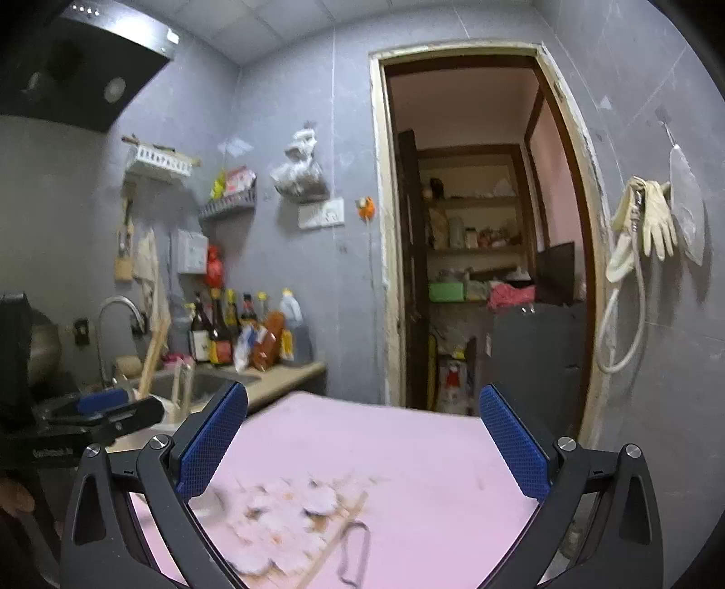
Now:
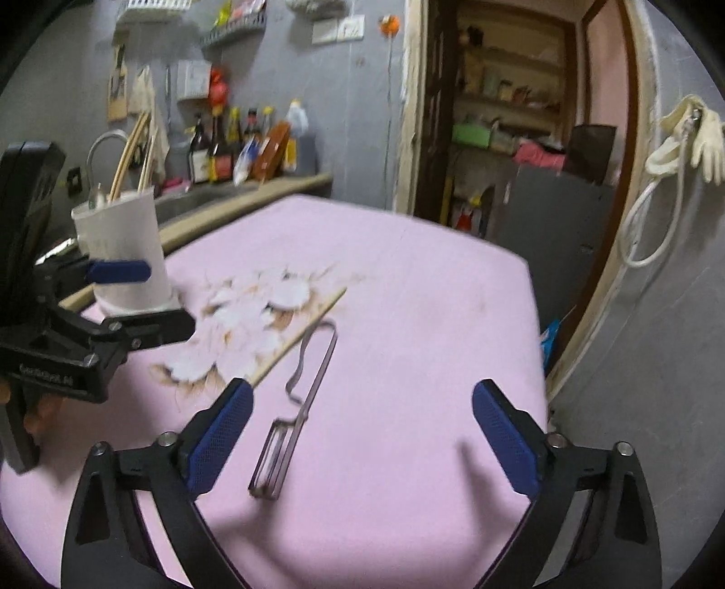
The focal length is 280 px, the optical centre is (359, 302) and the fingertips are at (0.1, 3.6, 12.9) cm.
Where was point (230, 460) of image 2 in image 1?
out of view
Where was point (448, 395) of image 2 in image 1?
[467, 558]
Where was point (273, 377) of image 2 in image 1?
[325, 569]
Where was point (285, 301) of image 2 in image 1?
[318, 507]
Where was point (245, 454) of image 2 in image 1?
out of view
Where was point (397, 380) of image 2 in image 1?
[424, 556]
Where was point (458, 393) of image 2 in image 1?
[476, 552]
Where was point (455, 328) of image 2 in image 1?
[463, 508]
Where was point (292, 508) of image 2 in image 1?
out of view
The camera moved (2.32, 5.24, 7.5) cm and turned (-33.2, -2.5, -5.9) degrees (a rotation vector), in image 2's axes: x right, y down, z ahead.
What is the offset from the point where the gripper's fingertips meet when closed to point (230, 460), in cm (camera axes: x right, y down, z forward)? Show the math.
Same point in image 1: out of view, so can't triangulate
Estimated depth ~ 13.3 cm
Right of the camera ~ -7.6 cm
Down from the camera ~ 9.3 cm
From the fingertips = (right, down, depth) - fingertips = (-7.6, 9.3, 13.3) - (0.1, 3.6, 12.9) = (-7.7, 5.7, 0.4) cm
Would closing now pinch that exact spot? no
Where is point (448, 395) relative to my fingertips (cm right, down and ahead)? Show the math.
Same point in image 1: (467, 558)
Lens distortion: too large to triangulate
Estimated depth ~ 17.9 cm
Right of the camera ~ 6.1 cm
Down from the camera ~ 6.4 cm
From the fingertips = (right, down, depth) - fingertips = (6.1, 6.4, 17.9) - (0.1, 3.6, 12.9) = (6.0, 2.8, 5.0) cm
Would closing now pinch that exact spot? no
